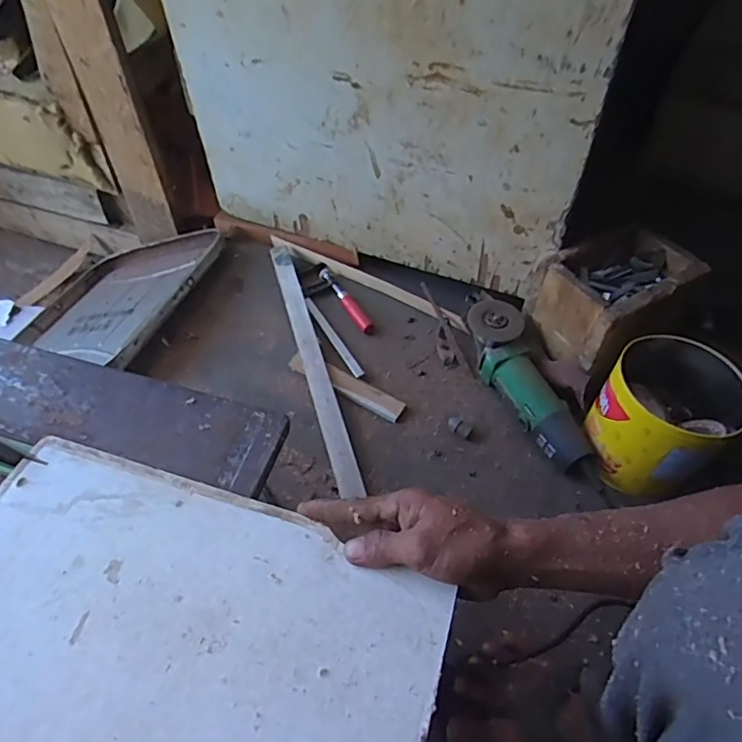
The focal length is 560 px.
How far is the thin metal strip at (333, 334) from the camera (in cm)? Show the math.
Edge pixels: (306, 298), (361, 377)
Real span ≈ 15.5 cm
Apparent span = √((361 − 306)² + (377 − 298)²) = 96 px
Distance from the camera = focal length × real span ÷ apparent span = 560 × 15.5 ÷ 96 = 90.4 cm
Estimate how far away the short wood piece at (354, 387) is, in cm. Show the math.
Edge pixels: (292, 357), (402, 414)
Real span ≈ 18.5 cm
Apparent span = √((402 − 292)² + (414 − 357)²) = 124 px
Distance from the camera = focal length × real span ÷ apparent span = 560 × 18.5 ÷ 124 = 83.5 cm
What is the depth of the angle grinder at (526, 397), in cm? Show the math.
Edge pixels: (480, 293), (577, 478)
Real span ≈ 30.0 cm
Apparent span = √((577 − 480)² + (478 − 293)²) = 209 px
Distance from the camera = focal length × real span ÷ apparent span = 560 × 30.0 ÷ 209 = 80.4 cm
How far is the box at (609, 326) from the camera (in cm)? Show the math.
Edge pixels: (551, 357), (694, 255)
Real span ≈ 25.9 cm
Apparent span = √((694 − 551)² + (357 − 255)²) = 176 px
Distance from the camera = focal length × real span ÷ apparent span = 560 × 25.9 ÷ 176 = 82.4 cm
